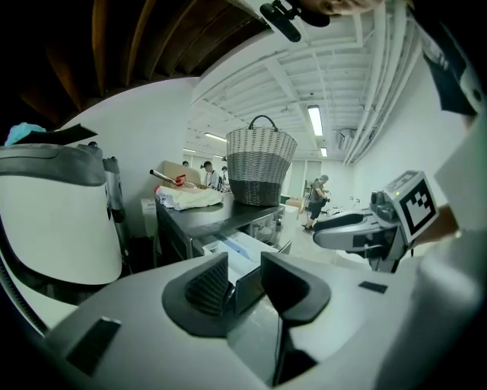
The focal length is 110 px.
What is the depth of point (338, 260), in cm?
120.1
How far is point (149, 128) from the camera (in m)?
1.050
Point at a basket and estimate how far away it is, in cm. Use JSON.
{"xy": [259, 155], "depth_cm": 55.6}
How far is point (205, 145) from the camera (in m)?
4.725
